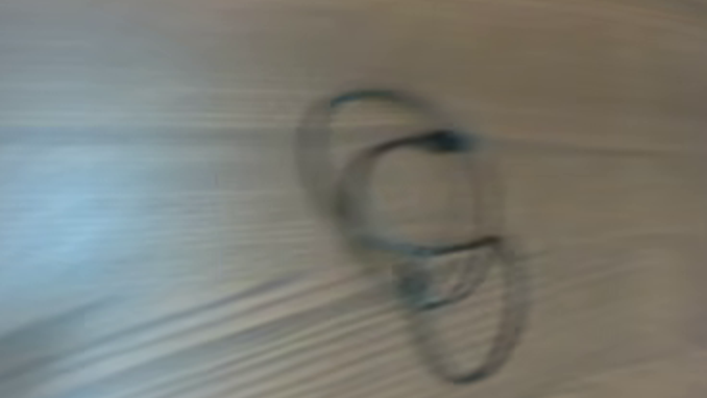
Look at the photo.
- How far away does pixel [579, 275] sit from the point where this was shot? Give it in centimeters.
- Pixel [579, 275] sits about 55.7 centimeters away.
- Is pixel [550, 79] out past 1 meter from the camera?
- nope
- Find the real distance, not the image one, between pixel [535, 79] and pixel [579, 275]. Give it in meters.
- About 0.177 meters, straight-line.
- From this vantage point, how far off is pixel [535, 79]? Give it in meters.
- The depth is 0.551 meters.
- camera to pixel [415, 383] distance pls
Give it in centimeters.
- Approximately 44.0 centimeters.
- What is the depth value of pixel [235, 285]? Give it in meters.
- 0.371 meters, roughly.
